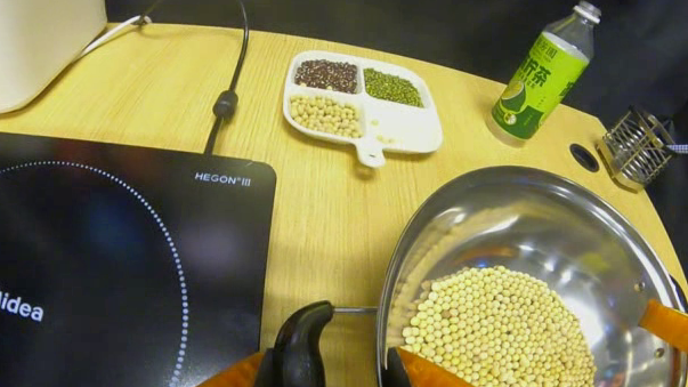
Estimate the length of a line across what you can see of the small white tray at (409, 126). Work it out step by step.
Physical span ≈ 15.2 cm
Opposite edges: (283, 95), (441, 127)
Apparent span = √((441 − 283)² + (127 − 95)²) = 161 px
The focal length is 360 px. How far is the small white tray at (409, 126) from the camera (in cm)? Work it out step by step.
Depth = focal length × physical span ÷ apparent span = 360 × 15.2 ÷ 161 = 34.0 cm
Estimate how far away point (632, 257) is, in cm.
21.2
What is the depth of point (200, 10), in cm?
44.6
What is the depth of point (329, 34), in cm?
52.2
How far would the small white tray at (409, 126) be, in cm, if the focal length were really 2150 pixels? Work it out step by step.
Depth = focal length × physical span ÷ apparent span = 2150 × 15.2 ÷ 161 = 203.0 cm
